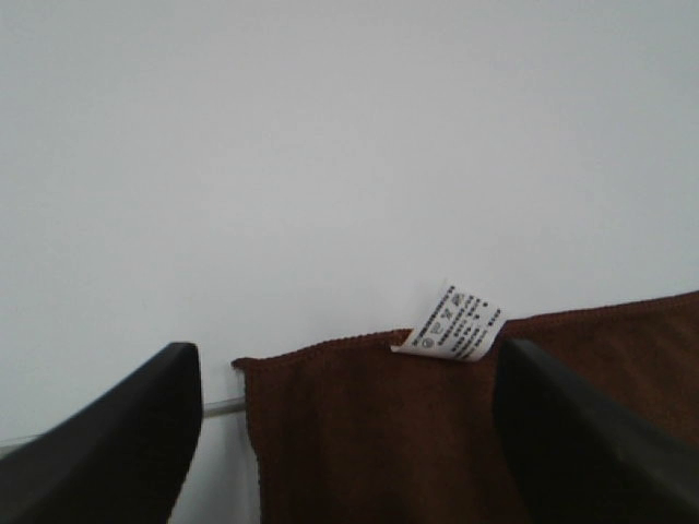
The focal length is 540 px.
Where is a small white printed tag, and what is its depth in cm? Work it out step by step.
Position in the image: (453, 325)
Opposite edges: (430, 315), (478, 360)
Span in pixels = √((478 − 430)² + (360 − 315)²) = 66 px
Actual span ≈ 2.4 cm
Distance from the camera = focal length × actual span / span in pixels = 540 × 2.4 / 66 = 19.6 cm
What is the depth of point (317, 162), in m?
0.266
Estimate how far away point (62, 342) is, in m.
0.188
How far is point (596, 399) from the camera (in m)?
0.091
